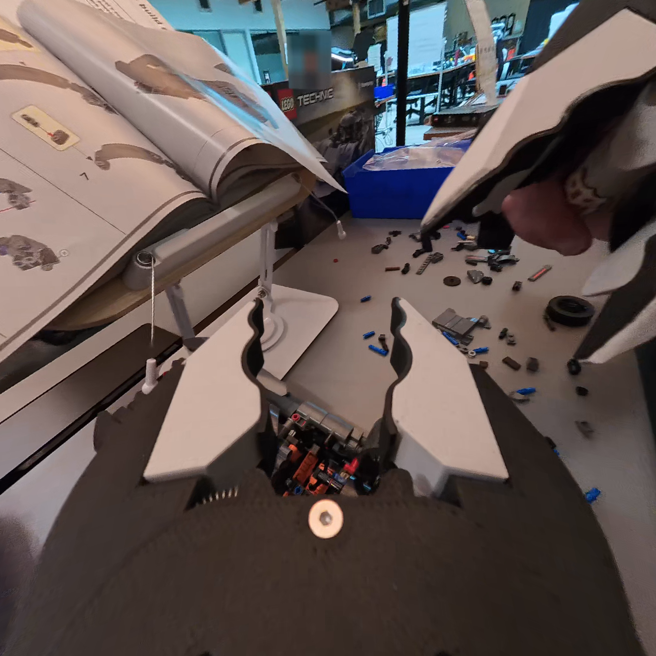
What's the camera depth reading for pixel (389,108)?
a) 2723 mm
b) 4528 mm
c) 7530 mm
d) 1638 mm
b
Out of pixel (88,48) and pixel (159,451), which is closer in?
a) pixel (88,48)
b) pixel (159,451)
b
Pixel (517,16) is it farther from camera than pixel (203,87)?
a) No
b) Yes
b
